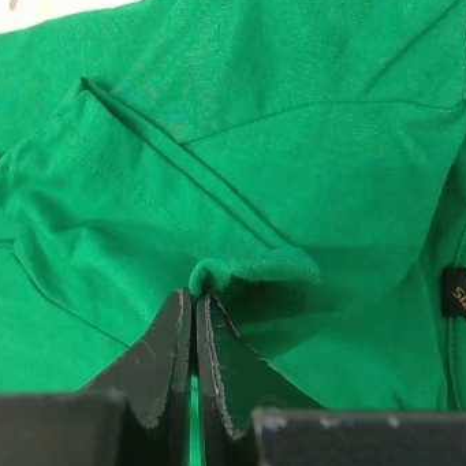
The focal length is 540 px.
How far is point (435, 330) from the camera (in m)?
0.18
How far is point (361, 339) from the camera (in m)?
0.18
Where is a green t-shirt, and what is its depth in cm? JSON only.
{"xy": [357, 116], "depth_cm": 16.9}
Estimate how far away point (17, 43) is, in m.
0.23
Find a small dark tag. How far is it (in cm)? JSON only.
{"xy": [459, 293], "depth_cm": 17.6}
